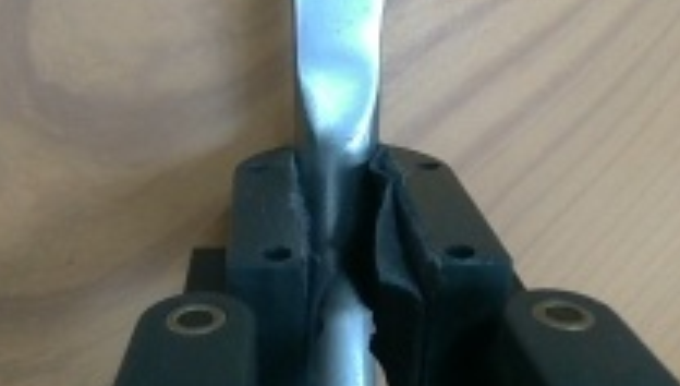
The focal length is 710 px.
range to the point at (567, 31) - 0.132 meters
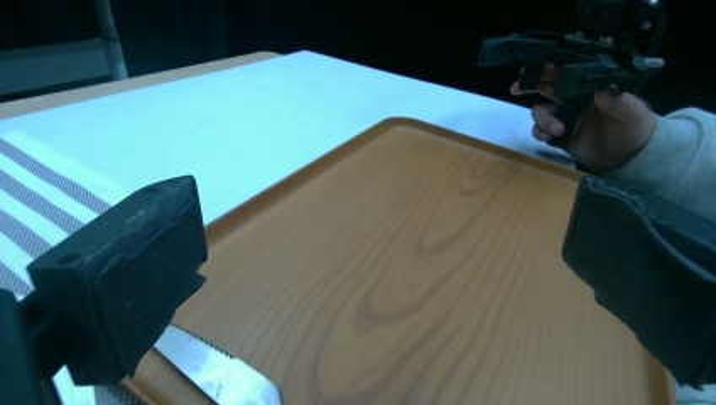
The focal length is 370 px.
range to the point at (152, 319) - 0.068 meters
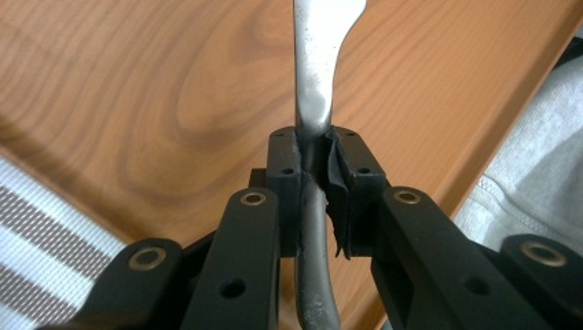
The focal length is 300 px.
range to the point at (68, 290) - 0.121 meters
